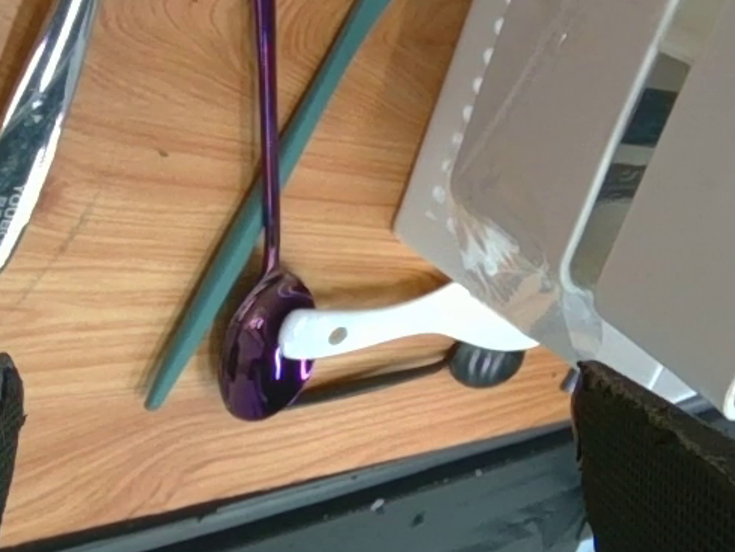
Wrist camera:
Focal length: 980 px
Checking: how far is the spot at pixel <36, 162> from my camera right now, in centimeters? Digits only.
21.7
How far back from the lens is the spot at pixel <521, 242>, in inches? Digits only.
9.7
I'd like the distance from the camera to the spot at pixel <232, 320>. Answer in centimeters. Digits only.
28.9
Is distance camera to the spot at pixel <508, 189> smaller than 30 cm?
yes
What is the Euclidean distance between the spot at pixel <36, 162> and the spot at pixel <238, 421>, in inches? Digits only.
5.4
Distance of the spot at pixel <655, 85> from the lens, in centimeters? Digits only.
21.6
